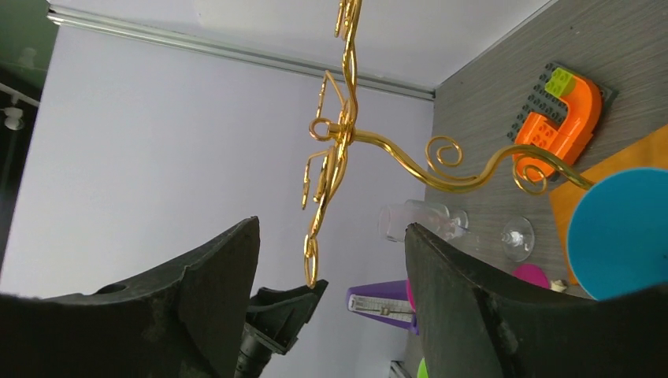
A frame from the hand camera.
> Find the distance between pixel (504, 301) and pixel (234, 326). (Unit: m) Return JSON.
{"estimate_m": 0.088}
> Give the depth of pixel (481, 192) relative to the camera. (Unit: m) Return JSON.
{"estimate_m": 0.620}
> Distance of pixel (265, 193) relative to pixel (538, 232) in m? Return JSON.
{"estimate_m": 0.603}
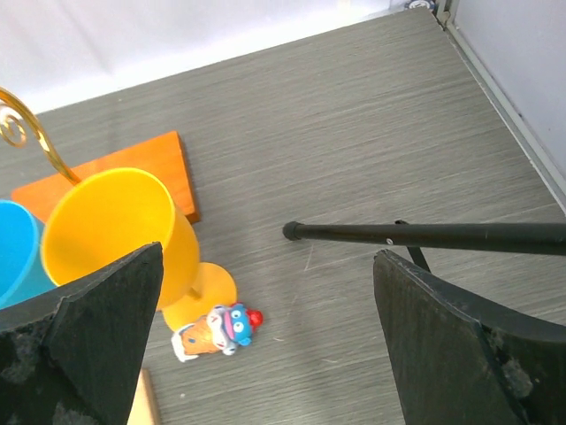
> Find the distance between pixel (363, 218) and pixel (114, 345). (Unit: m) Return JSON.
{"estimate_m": 0.305}
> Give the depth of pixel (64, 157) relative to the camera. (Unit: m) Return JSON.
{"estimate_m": 0.486}
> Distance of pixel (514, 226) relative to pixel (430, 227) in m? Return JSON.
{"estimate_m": 0.048}
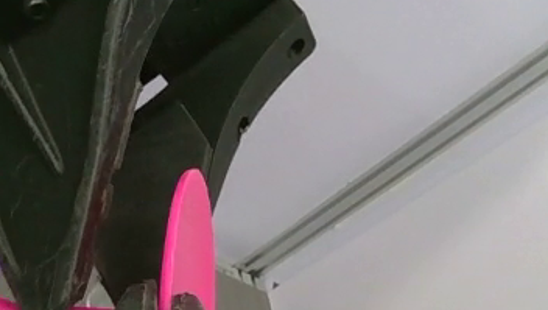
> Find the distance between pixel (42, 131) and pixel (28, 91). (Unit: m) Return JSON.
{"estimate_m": 0.013}
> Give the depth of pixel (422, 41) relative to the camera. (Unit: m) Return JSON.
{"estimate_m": 0.861}
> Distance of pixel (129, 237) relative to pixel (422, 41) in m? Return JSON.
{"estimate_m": 0.709}
